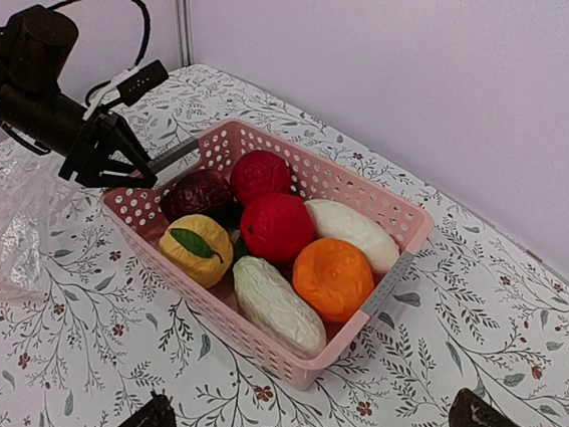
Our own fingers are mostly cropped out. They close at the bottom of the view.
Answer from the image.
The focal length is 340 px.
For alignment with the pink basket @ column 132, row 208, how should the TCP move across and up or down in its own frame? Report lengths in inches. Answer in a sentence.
Aligning the claw with the pink basket @ column 132, row 208 in the end effector's frame takes 7.8 inches to the left and 1.2 inches down.
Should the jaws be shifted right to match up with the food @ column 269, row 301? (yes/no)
no
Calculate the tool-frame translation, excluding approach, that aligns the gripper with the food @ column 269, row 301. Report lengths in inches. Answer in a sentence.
To line the gripper up with the food @ column 269, row 301 in its own frame, it should move 1.3 inches to the left and 3.1 inches down.
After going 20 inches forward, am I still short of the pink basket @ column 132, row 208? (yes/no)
no
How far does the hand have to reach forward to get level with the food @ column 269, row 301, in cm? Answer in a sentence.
Only counting the approach direction, the food @ column 269, row 301 is forward of the fingertip plane by 17.0 centimetres.
